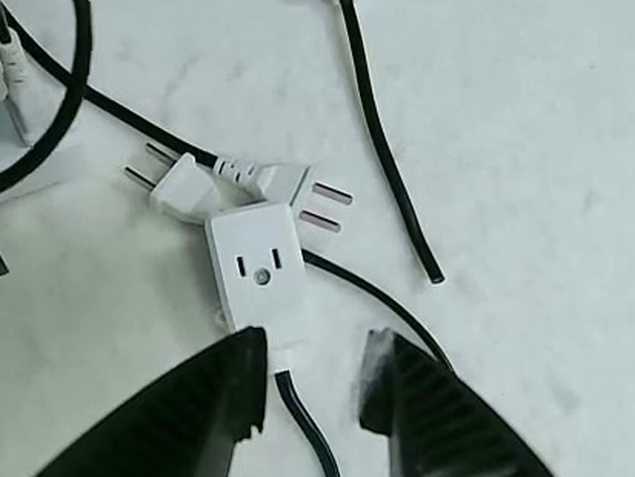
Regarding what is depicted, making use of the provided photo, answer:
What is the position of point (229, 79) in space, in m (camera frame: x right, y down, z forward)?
(-0.036, -0.065, 0.284)

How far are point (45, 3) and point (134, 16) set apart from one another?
1.41 inches

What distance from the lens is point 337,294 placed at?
0.256 m

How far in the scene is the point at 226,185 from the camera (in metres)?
0.263

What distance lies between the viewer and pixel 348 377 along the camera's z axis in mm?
246

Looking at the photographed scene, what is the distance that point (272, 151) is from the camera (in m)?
0.275

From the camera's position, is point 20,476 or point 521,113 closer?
point 20,476

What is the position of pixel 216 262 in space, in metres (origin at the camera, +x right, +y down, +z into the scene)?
(-0.034, 0.008, 0.230)

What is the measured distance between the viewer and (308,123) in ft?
0.922

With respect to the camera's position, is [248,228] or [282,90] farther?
[282,90]

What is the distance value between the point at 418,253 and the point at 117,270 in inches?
4.39

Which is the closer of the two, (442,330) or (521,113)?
(442,330)

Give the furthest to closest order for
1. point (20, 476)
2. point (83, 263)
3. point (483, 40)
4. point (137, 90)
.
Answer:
point (483, 40) > point (137, 90) > point (83, 263) > point (20, 476)

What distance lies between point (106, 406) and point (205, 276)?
5.6 centimetres

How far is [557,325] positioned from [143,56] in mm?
195

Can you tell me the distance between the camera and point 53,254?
248 mm

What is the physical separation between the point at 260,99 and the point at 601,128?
0.146 m

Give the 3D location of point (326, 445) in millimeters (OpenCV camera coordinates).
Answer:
(3, 70, 233)

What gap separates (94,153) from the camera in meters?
0.265

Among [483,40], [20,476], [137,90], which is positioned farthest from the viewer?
[483,40]

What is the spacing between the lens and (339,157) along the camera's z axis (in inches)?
10.92

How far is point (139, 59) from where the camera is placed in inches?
11.11

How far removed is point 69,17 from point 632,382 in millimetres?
262
